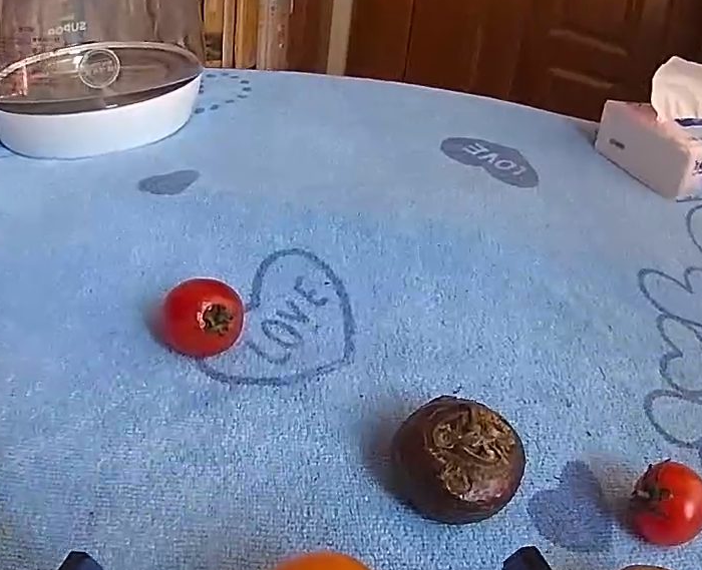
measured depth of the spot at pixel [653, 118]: 43.2 centimetres
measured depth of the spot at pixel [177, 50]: 36.9 centimetres
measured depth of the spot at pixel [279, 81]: 49.0 centimetres
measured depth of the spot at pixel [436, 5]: 124.3 centimetres
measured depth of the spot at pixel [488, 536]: 16.8 centimetres
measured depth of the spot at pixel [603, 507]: 18.3 centimetres
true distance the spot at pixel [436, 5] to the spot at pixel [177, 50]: 103.2 centimetres
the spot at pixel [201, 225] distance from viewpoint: 28.4 centimetres
